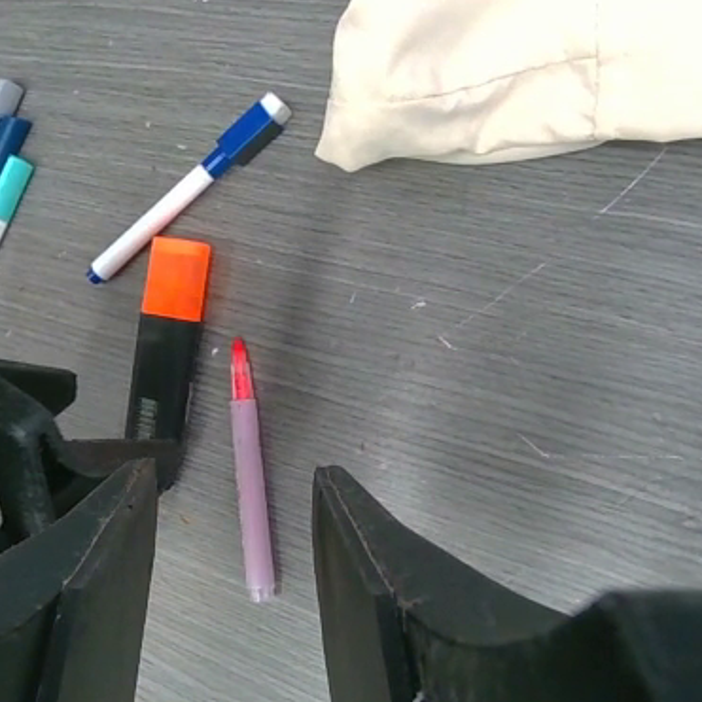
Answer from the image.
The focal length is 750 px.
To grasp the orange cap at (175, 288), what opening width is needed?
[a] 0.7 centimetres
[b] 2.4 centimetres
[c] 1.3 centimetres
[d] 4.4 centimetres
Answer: b
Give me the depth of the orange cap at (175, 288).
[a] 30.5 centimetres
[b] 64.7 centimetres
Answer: a
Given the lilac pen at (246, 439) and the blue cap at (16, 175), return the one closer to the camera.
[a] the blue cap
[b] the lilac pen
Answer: b
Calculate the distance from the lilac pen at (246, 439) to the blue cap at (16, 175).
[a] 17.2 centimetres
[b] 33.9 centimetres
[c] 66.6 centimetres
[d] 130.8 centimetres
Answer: a
